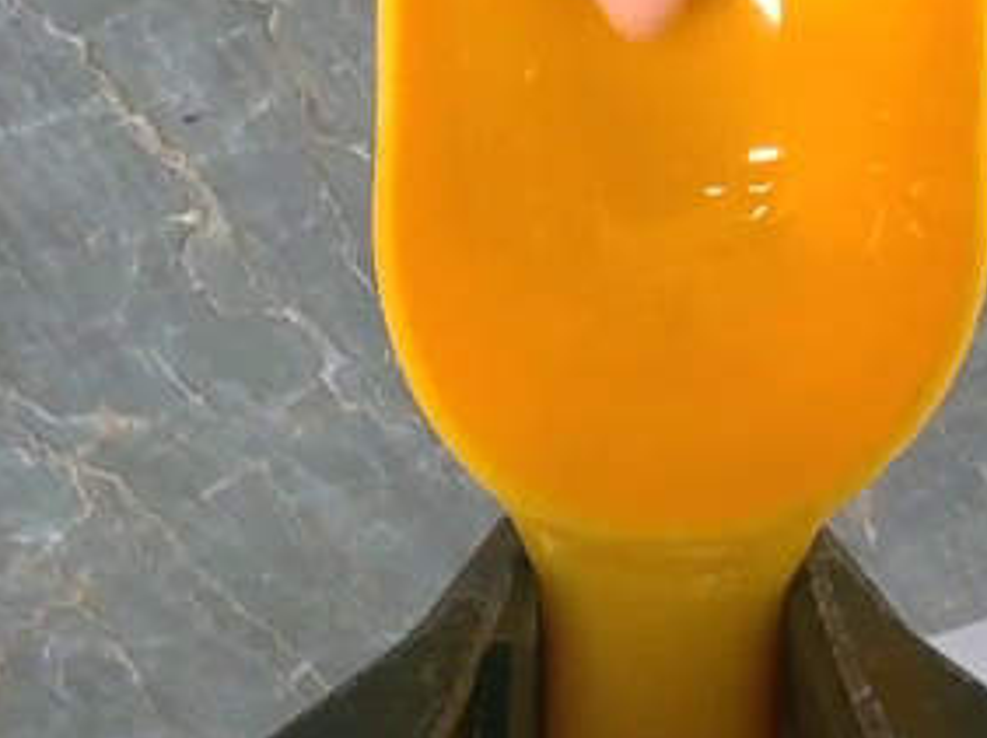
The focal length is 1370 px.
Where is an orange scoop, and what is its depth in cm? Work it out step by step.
Pixel: (687, 246)
Edge pixels: (394, 342), (964, 353)
Size in pixels = sqrt((964 - 394)^2 + (353 - 342)^2) = 570 px
Physical size: about 5.4 cm
Distance from the camera = focal length * physical size / size in pixels = 1370 * 5.4 / 570 = 13.0 cm
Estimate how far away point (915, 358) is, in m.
0.129
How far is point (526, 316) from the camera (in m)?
0.131
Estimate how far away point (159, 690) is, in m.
0.461
